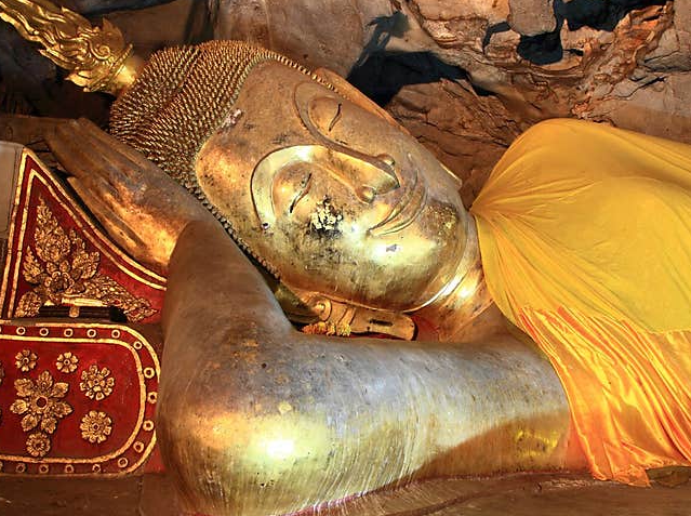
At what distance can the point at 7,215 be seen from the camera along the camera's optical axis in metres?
2.49

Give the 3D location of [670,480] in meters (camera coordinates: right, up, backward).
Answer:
(0.82, -0.56, -2.35)

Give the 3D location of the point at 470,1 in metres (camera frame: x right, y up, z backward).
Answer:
(0.44, 0.90, -3.34)

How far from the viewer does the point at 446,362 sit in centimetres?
222

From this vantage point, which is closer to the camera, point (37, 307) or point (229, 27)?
point (37, 307)

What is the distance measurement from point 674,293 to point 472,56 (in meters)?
1.44

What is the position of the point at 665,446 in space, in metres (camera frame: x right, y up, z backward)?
(0.82, -0.48, -2.41)

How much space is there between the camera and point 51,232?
251 centimetres

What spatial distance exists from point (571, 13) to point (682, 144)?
698 mm

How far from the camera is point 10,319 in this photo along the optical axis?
2.26 metres

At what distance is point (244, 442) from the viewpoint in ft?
5.84

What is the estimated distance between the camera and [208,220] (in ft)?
8.35

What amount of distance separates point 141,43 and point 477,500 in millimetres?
2074

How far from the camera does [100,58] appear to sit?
280cm

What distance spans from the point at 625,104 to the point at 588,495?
2.01m

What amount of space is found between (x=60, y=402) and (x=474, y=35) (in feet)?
6.68

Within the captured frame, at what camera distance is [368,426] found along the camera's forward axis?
1919mm

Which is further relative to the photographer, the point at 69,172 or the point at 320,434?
the point at 69,172

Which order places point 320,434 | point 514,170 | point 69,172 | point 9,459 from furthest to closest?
point 514,170
point 69,172
point 9,459
point 320,434

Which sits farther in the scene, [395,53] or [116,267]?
[395,53]

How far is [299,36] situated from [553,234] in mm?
1276

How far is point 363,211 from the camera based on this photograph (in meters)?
2.59

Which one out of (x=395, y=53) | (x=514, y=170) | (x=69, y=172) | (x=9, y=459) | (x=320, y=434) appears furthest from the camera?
(x=395, y=53)
